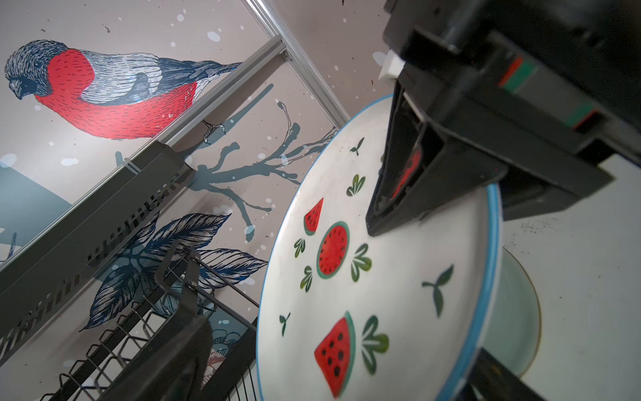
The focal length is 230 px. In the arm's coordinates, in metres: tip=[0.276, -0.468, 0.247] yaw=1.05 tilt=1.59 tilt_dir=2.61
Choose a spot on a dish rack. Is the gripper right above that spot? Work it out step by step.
Dish rack: pixel (152, 365)
Spot straight below the gripper: (361, 365)
Gap right in the picture ≈ -0.031 m
Gap up in the picture ≈ -0.022 m
Picture right, in the arm's axes = (cos(yaw), sin(yaw)) = (cos(1.05), sin(1.05)) = (0.498, 0.867)
Picture up, in the arm's axes = (-sin(yaw), cos(yaw)) = (-0.867, 0.498)
Move = gap right × picture right + gap up × picture up = -0.031 × (0.498, 0.867) + (-0.022) × (-0.867, 0.498) = (0.004, -0.038) m
Target = tip + move = (0.276, -0.468) + (0.004, -0.038) = (0.280, -0.506) m
Length of the move = √(0.004² + (-0.038)²) = 0.038 m
Lined up (within 0.02 m)? 0.038 ≥ 0.02, so no
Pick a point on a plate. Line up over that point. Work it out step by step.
Plate: pixel (375, 316)
Spot straight below the gripper: (361, 365)
Gap right in the picture ≈ 0.014 m
Gap up in the picture ≈ 0.013 m
Picture right, in the arm's axes = (cos(yaw), sin(yaw)) = (cos(1.05), sin(1.05)) = (0.498, 0.867)
Picture up, in the arm's axes = (-sin(yaw), cos(yaw)) = (-0.867, 0.498)
Move = gap right × picture right + gap up × picture up = 0.014 × (0.498, 0.867) + 0.013 × (-0.867, 0.498) = (-0.004, 0.019) m
Target = tip + move = (0.276, -0.468) + (-0.004, 0.019) = (0.272, -0.449) m
Length of the move = √((-0.004)² + 0.019²) = 0.019 m
Lined up already (within 0.02 m)? 0.019 < 0.02, so yes
